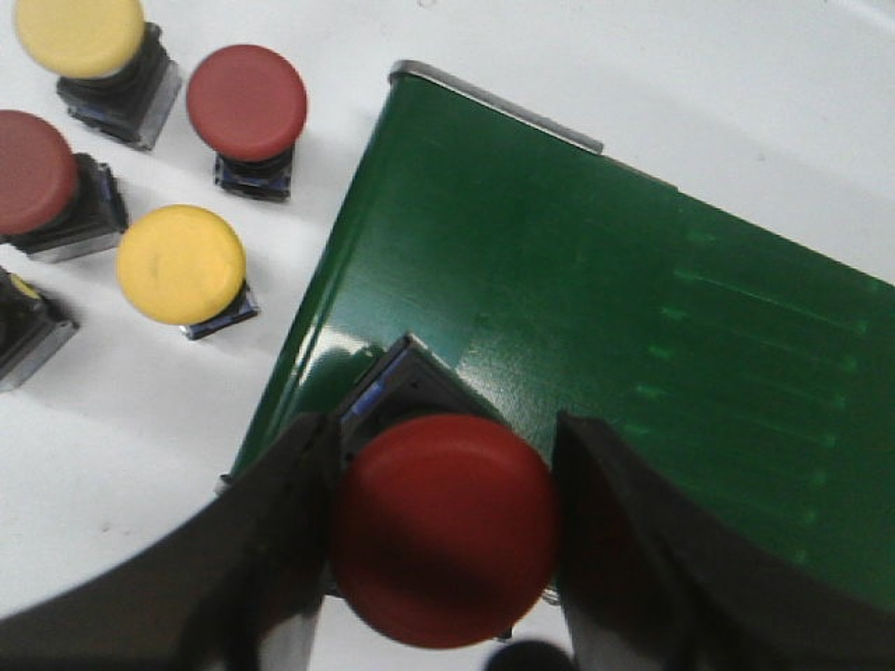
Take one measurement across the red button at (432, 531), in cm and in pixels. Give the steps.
True size: about 3.7 cm
Edges: (330, 531), (555, 531)
Size in the image = 555 - 330 = 225 px
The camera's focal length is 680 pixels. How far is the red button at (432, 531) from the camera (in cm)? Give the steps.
Depth = focal length * true size / size in the image = 680 * 3.7 / 225 = 11.2 cm
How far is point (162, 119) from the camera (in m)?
0.288
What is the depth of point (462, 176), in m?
0.241
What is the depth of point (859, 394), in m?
0.262
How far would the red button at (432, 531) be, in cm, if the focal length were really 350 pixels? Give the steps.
Depth = focal length * true size / size in the image = 350 * 3.7 / 225 = 5.8 cm
